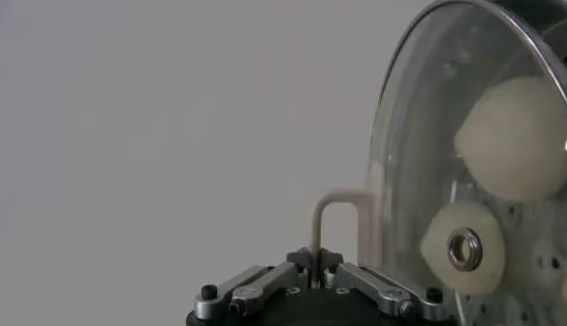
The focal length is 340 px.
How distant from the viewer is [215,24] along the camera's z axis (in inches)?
21.93

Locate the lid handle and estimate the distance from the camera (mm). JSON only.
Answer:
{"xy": [336, 213], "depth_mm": 535}

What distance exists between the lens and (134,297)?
52.7cm

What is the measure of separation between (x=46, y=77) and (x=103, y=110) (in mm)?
104

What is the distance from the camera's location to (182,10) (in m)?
0.559

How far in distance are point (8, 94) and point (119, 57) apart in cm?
18.2

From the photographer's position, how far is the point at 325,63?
1.815ft

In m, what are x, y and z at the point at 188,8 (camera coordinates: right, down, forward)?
(-0.152, -0.247, 0.559)

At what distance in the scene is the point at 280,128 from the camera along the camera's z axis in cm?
54.3

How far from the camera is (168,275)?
0.528 m

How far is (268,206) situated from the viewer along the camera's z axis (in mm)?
531

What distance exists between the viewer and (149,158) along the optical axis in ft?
1.786

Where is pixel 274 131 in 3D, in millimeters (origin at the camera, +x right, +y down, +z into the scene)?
(-13, -49, 542)

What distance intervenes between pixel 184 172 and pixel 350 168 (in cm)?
26.1

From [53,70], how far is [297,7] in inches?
15.78
